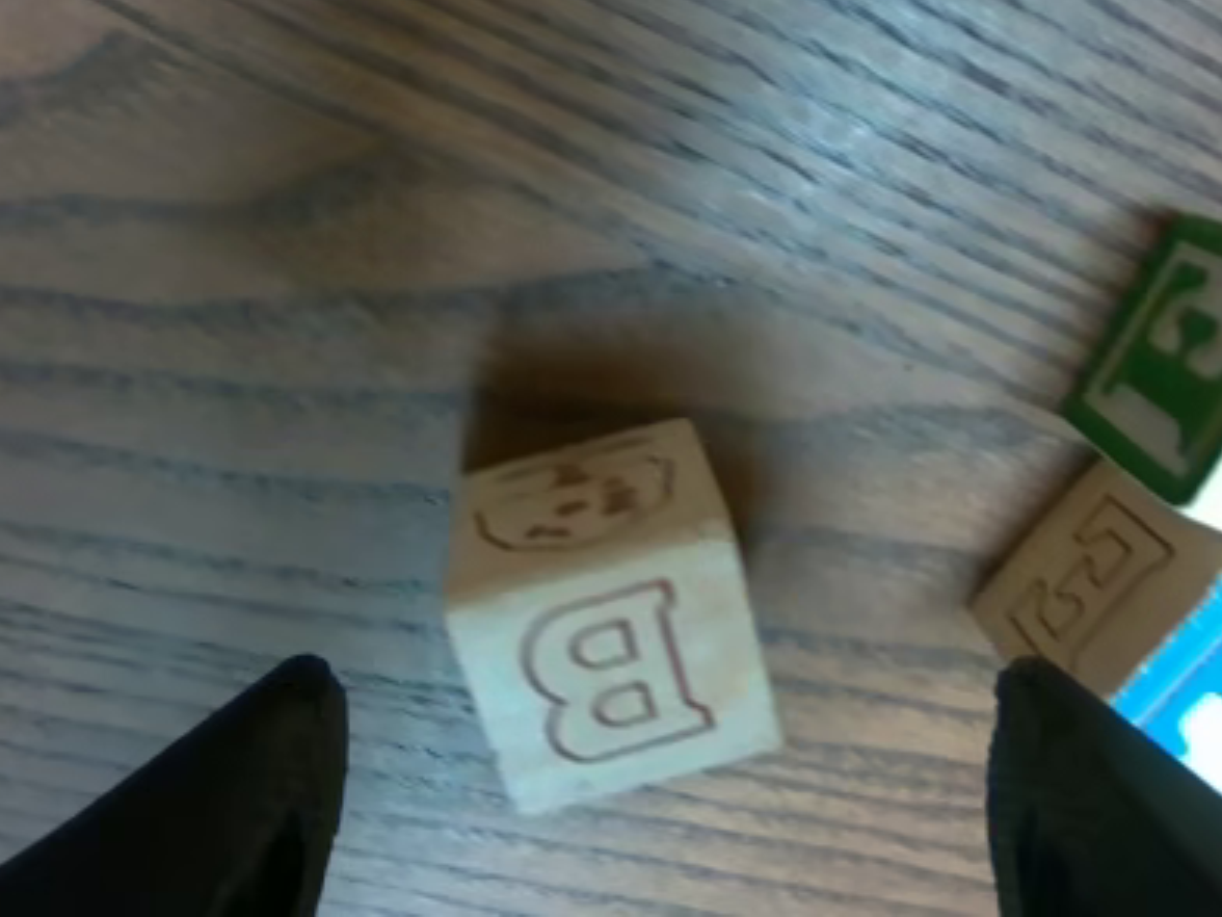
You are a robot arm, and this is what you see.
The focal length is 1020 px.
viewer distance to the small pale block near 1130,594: 12 cm
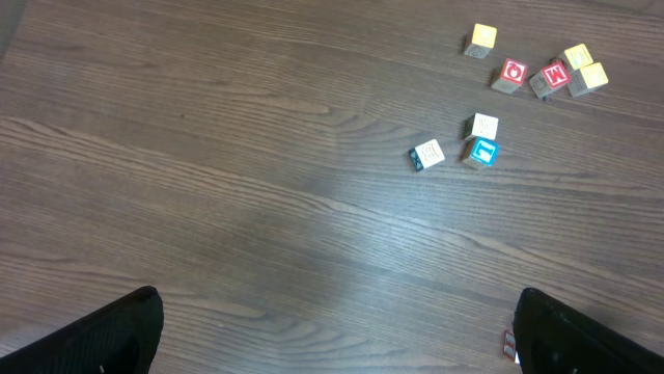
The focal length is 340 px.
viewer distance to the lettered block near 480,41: 45 cm
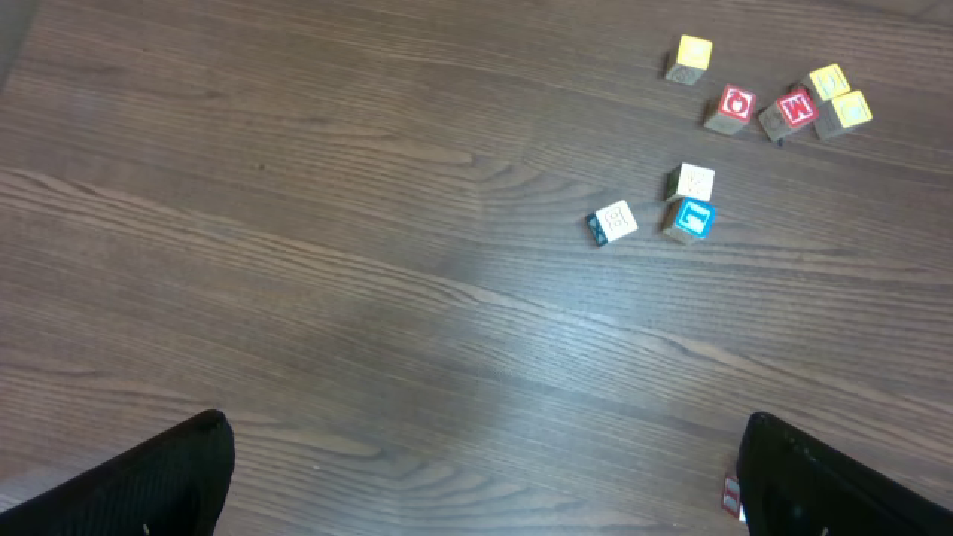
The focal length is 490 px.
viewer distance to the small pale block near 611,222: 43 cm
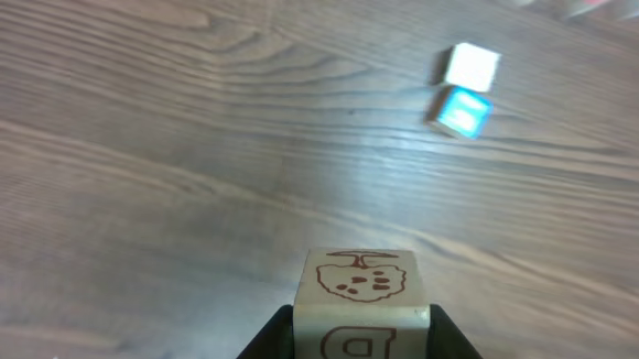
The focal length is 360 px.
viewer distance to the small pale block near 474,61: 27 cm
